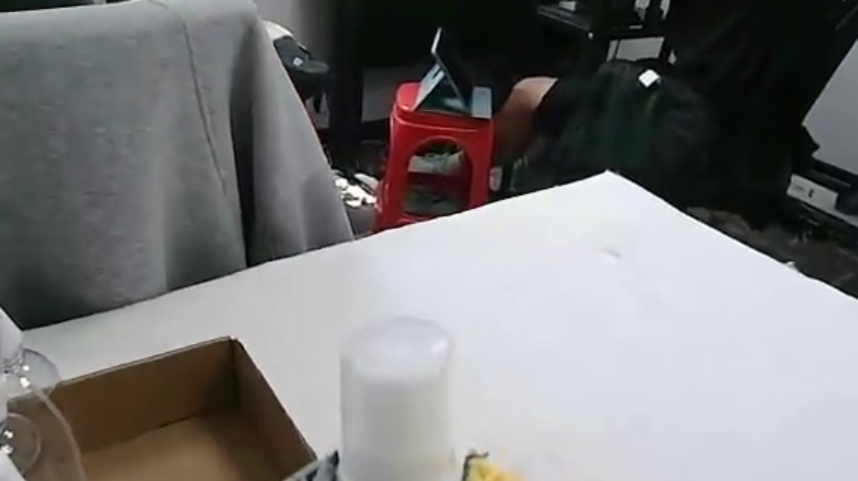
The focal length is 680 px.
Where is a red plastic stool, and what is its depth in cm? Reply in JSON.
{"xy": [435, 163], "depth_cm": 178.1}
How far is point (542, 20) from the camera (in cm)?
190.3
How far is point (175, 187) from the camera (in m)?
0.498
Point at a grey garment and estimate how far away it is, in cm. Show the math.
Pixel: (128, 137)
Opposite edges: (114, 5), (148, 298)
Size in pixels = √((148 - 114)² + (298 - 5)²) = 295 px
True size ≈ 19.8 cm
Depth = focal length × true size / size in pixels = 680 × 19.8 / 295 = 45.6 cm
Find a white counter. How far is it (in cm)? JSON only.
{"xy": [655, 319], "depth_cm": 53.7}
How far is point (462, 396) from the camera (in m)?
0.452
